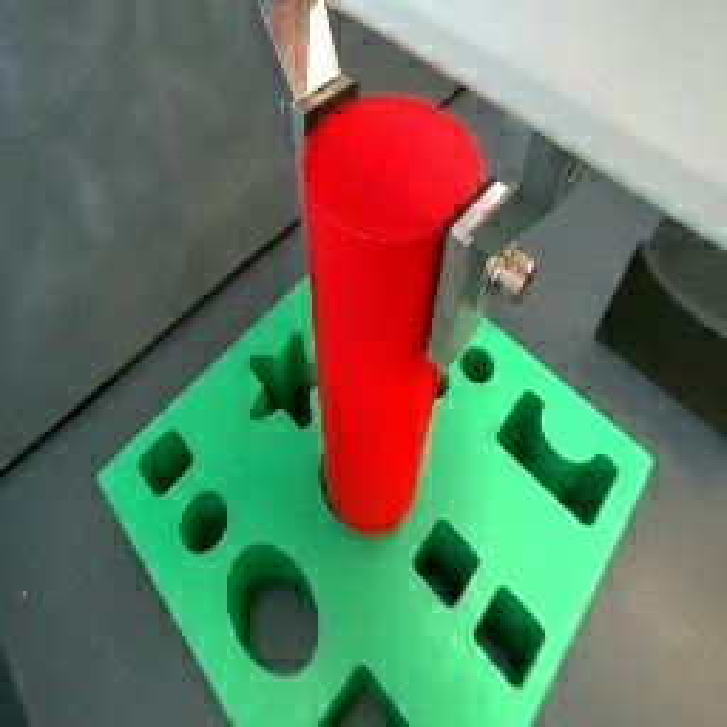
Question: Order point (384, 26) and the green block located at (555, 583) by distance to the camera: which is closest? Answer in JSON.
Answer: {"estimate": "point (384, 26)"}

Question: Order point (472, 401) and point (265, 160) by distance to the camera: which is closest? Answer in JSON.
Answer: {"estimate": "point (472, 401)"}

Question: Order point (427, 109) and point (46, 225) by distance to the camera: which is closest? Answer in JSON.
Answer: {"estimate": "point (427, 109)"}

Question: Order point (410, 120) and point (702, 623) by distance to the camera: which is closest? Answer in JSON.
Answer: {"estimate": "point (410, 120)"}

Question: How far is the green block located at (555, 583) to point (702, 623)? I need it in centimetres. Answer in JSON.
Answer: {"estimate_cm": 11.4}

